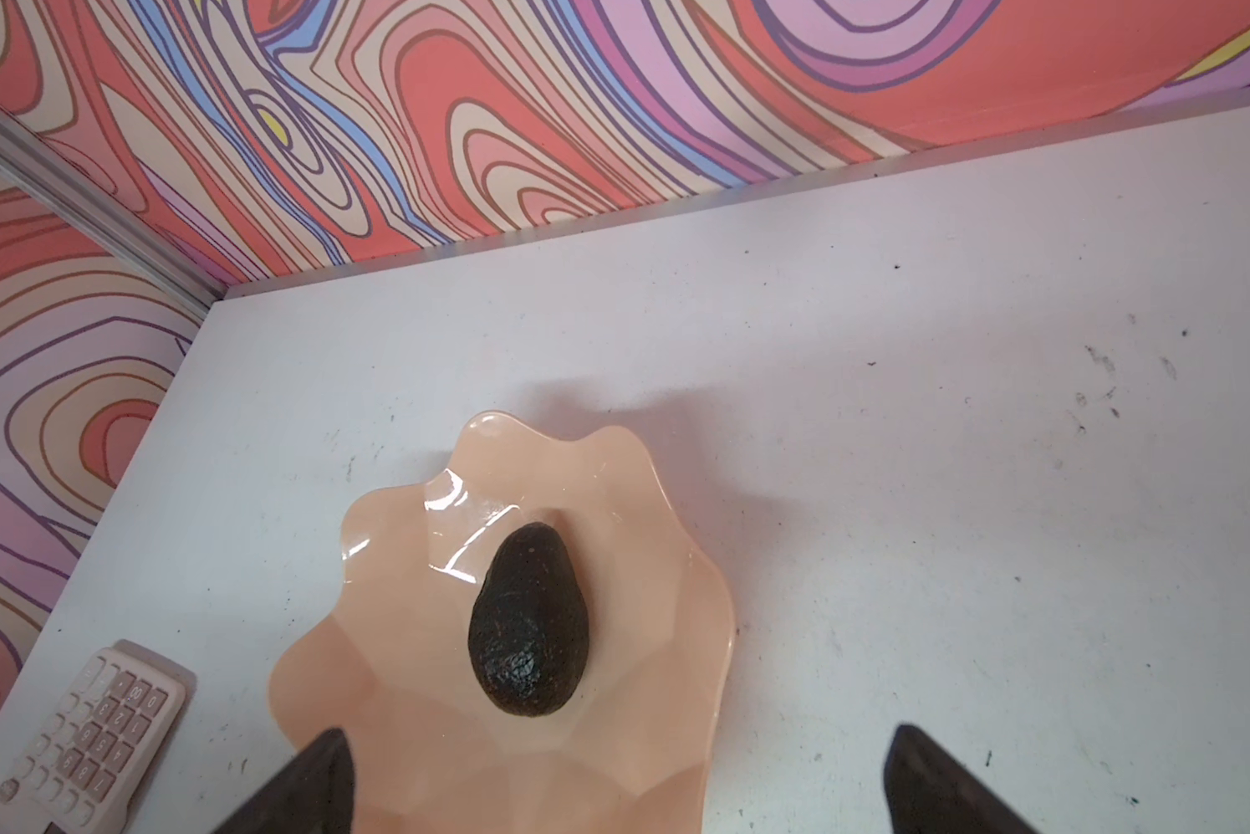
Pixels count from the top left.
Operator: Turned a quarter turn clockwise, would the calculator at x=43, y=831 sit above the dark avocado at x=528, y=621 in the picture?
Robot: yes
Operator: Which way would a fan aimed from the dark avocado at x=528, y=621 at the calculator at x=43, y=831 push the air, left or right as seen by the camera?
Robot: left
